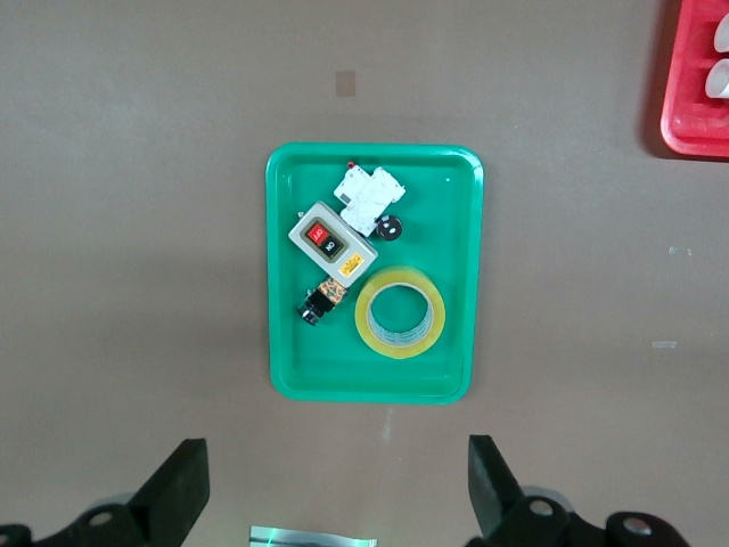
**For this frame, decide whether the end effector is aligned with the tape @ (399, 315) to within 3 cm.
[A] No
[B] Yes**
A

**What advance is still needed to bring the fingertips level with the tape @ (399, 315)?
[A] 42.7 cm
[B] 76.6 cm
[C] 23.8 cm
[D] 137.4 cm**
A

